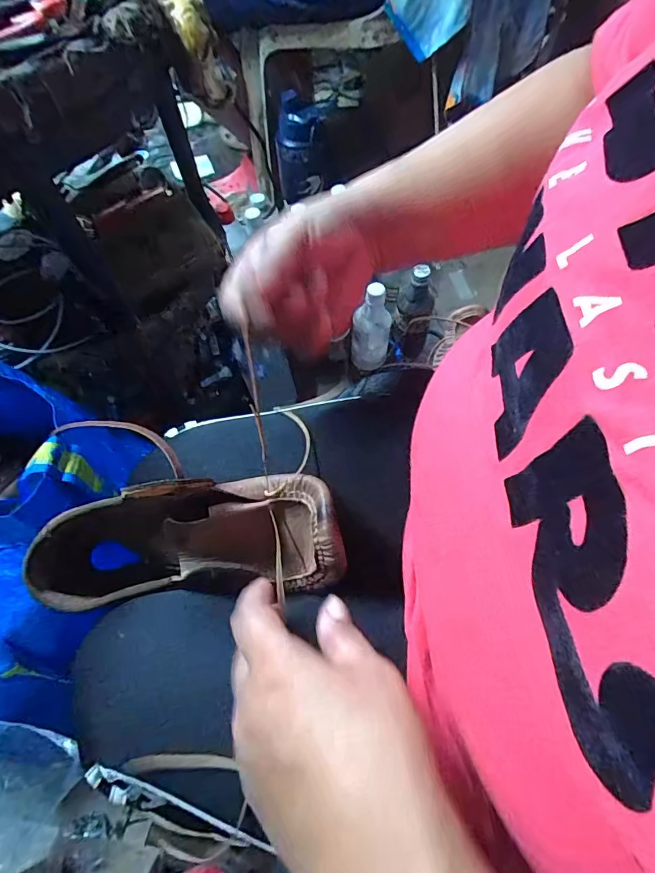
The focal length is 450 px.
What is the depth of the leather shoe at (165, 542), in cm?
30.9
